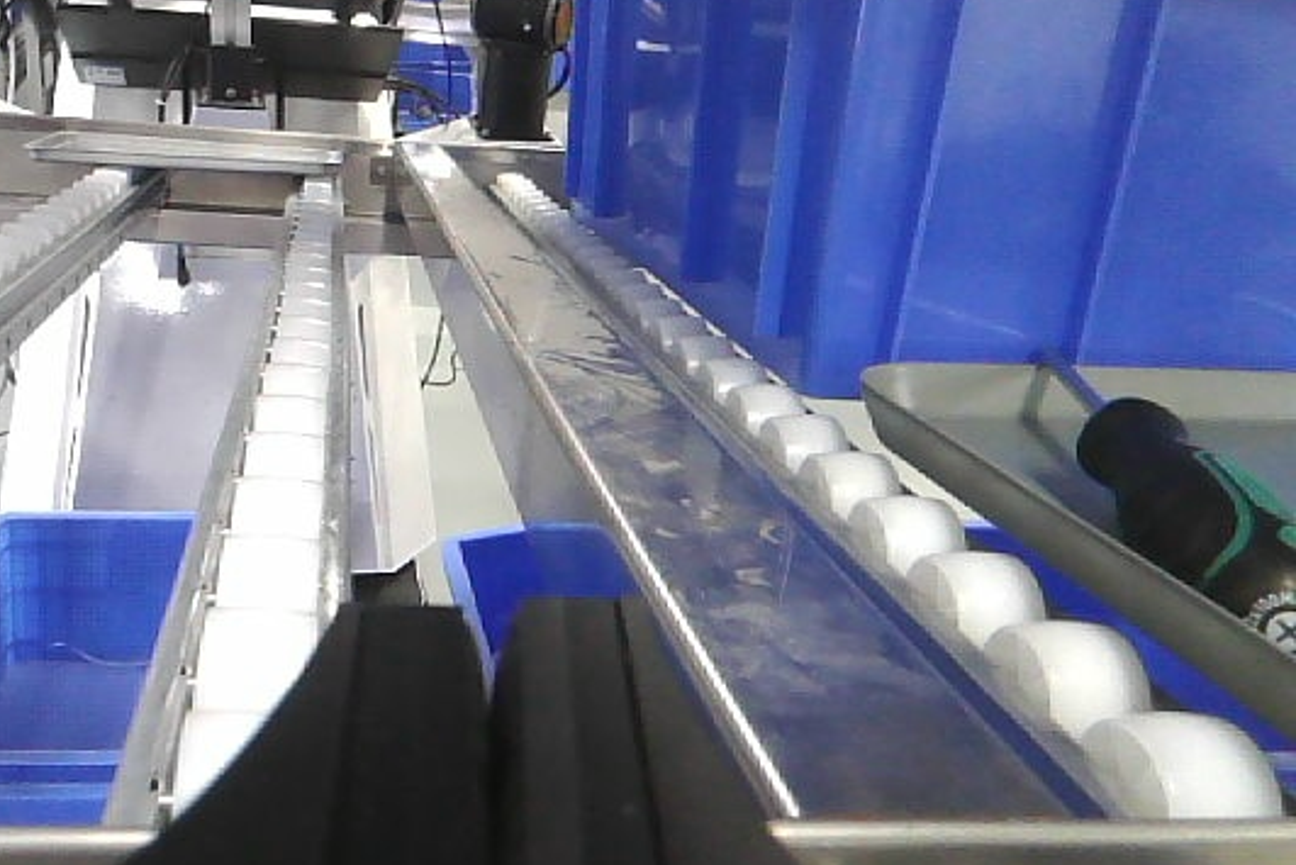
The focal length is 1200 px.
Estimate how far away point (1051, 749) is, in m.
0.211
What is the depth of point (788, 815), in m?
0.181
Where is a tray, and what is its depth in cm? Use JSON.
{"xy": [958, 405], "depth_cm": 39.0}
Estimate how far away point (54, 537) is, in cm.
120.3
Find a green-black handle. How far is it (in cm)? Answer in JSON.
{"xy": [1192, 505], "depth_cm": 27.3}
